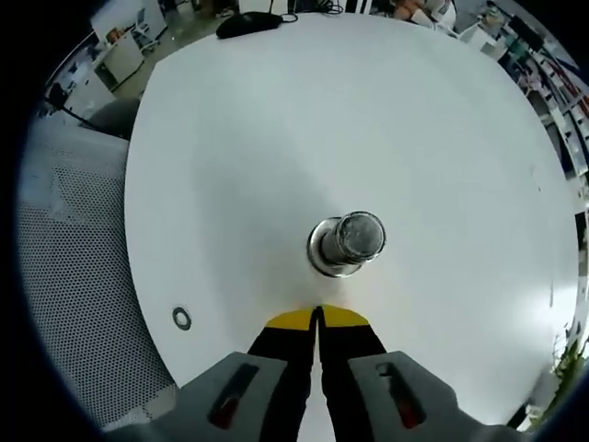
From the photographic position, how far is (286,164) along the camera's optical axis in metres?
0.141

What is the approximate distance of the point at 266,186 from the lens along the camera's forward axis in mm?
137

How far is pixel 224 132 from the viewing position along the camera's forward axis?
0.482 feet

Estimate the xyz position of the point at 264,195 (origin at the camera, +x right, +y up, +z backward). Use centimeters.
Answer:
(-3.1, 1.9, -13.6)

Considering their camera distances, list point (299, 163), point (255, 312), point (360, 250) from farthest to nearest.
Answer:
1. point (299, 163)
2. point (255, 312)
3. point (360, 250)

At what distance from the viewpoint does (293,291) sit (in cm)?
12.4

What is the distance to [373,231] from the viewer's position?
64mm

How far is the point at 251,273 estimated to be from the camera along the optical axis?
126mm

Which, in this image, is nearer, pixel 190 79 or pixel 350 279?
pixel 350 279

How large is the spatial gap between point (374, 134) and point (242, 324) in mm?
182

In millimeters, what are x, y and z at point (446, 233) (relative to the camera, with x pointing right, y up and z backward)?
(117, -9, -134)

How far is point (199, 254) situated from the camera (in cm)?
12.7

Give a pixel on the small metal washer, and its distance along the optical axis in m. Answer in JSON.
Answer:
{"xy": [182, 318], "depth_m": 0.116}

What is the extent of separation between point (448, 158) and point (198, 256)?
0.238m

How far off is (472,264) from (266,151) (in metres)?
0.208

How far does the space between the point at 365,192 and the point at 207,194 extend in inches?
4.73

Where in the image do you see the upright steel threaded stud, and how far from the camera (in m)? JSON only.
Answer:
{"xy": [349, 241], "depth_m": 0.064}

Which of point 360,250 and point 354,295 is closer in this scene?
point 360,250

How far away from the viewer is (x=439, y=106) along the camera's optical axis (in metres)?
0.165
